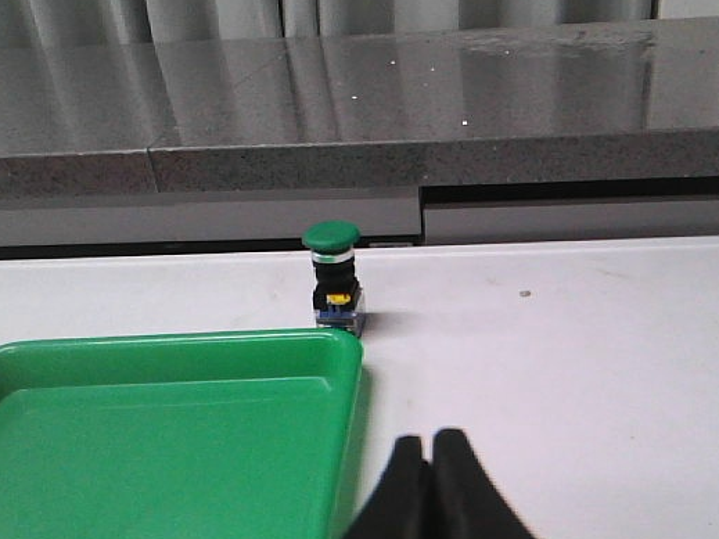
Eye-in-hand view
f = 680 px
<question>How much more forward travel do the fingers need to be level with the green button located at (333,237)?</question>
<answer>33.7cm</answer>
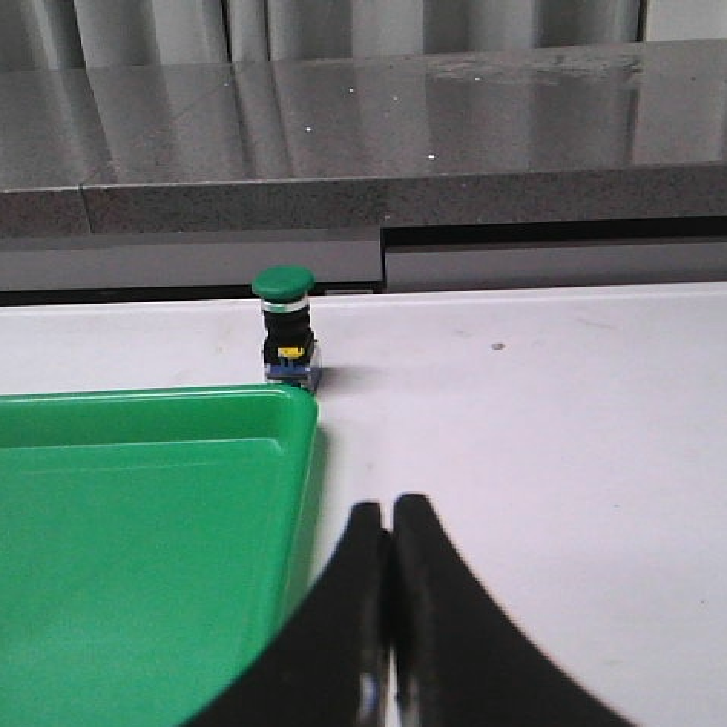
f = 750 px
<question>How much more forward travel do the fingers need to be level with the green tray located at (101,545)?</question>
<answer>21.5cm</answer>
